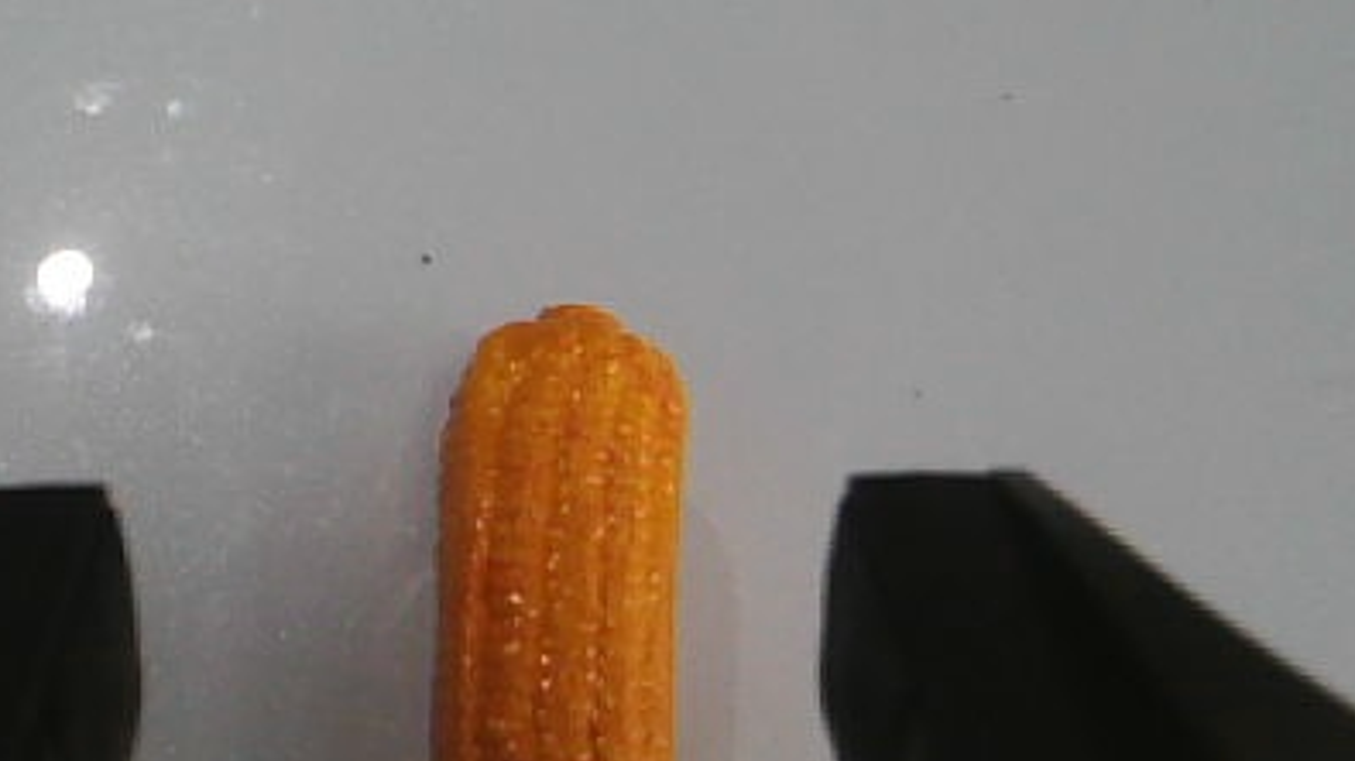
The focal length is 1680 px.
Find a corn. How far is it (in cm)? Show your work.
Location: (564, 656)
Opposite edges: (437, 655), (677, 662)
Size in the image = √((677 − 437)² + (662 − 655)²) = 240 px
True size ≈ 4.1 cm
Distance from the camera = focal length × true size / size in the image = 1680 × 4.1 / 240 = 28.7 cm
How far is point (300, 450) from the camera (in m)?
0.348
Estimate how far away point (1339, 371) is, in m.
0.358
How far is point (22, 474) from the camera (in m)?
0.345
